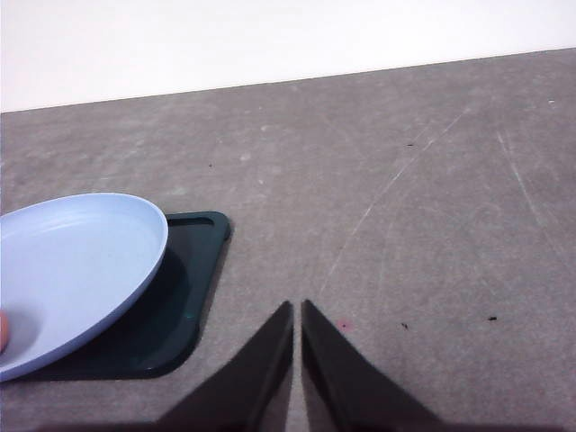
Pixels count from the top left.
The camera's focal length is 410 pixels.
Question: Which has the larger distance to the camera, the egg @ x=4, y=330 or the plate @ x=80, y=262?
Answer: The plate

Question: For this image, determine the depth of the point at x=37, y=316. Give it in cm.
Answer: ~28.4cm

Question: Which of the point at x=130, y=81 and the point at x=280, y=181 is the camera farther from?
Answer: The point at x=130, y=81

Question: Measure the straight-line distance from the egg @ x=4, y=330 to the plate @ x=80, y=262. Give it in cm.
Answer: ~8.4cm

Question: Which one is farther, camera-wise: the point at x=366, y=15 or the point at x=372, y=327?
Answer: The point at x=366, y=15

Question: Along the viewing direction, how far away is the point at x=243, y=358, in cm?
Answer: ~8.6cm

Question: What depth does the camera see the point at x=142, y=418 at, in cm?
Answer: ~22.2cm

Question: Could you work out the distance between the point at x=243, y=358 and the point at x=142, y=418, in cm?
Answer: ~17.3cm

